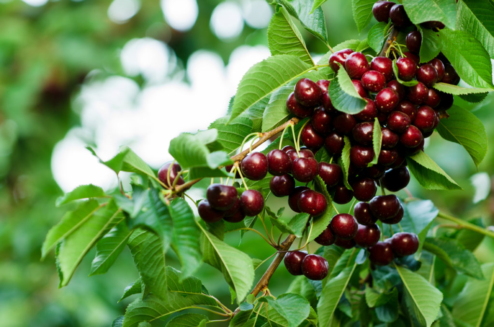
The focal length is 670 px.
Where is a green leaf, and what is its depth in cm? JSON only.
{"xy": [85, 239], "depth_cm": 50.9}
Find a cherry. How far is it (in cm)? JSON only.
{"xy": [221, 197], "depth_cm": 52.8}
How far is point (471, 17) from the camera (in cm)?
63.9
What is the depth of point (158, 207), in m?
0.51
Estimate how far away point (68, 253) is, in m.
0.50
